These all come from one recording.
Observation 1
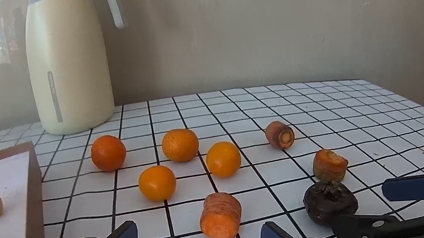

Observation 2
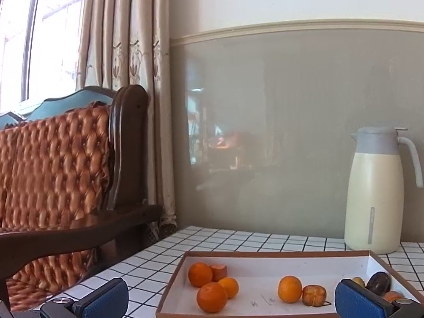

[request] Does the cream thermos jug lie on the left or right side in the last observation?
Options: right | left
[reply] right
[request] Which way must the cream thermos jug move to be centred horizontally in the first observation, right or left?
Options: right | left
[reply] right
